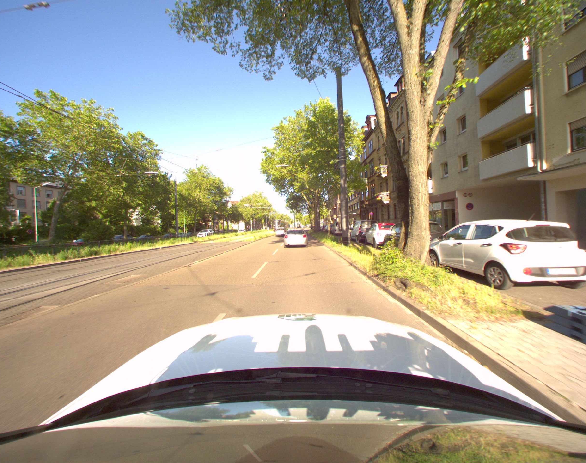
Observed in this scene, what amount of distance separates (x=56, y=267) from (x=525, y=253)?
17244 mm

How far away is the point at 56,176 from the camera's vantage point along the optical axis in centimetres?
2360

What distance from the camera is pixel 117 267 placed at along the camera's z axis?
9.97m

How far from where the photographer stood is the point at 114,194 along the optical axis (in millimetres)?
30959

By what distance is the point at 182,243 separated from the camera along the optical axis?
23513 millimetres

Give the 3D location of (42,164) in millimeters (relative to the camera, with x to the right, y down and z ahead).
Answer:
(-27089, -7182, 25053)

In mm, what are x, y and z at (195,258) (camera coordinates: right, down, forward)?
(-4869, 1354, 11689)

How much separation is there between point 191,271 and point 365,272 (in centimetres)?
618

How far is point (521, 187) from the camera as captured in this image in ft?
58.6

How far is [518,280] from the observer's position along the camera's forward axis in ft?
15.5

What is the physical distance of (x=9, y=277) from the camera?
346 inches

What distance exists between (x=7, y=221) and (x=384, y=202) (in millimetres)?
52385

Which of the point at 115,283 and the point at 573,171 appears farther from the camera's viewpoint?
the point at 573,171

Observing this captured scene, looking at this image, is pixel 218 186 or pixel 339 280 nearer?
pixel 339 280

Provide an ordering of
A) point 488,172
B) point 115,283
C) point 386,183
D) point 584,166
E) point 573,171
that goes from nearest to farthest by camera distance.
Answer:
point 115,283 < point 584,166 < point 573,171 < point 488,172 < point 386,183

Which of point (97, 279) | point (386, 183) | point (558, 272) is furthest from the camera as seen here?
point (386, 183)

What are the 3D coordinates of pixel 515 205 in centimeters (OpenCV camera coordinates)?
(1722, -202, 1793)

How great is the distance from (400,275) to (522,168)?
13.2 metres

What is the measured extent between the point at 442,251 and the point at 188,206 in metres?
51.5

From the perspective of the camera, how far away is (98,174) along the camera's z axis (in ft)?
89.7

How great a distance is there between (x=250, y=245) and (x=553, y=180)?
19.0m

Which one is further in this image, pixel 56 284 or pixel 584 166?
pixel 584 166

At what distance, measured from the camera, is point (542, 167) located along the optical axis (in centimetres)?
1163
